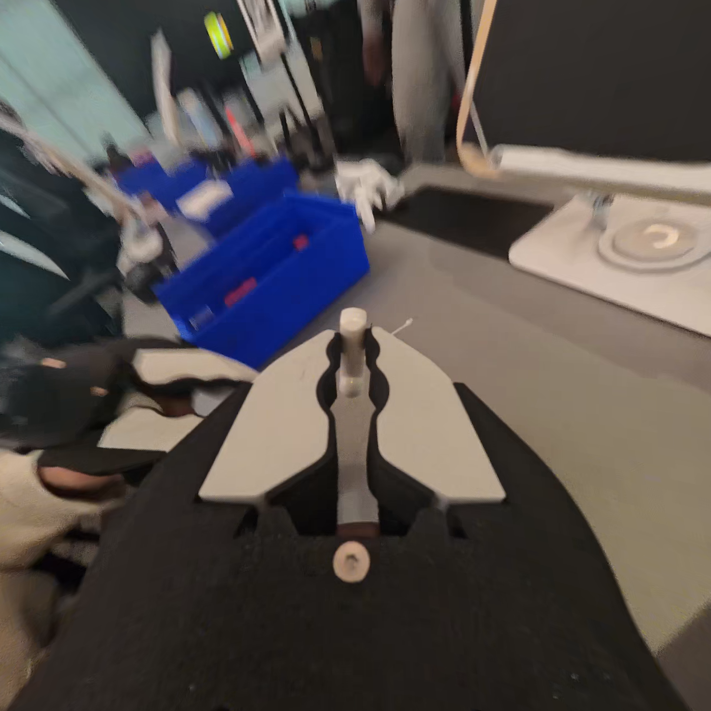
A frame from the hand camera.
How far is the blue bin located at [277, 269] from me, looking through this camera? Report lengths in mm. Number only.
361
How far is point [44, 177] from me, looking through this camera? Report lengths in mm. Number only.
1316
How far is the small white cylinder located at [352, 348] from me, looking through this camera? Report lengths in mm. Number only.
132
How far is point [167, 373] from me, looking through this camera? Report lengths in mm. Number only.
209
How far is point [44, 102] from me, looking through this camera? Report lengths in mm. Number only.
3349
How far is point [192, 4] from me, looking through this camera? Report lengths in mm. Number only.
2516
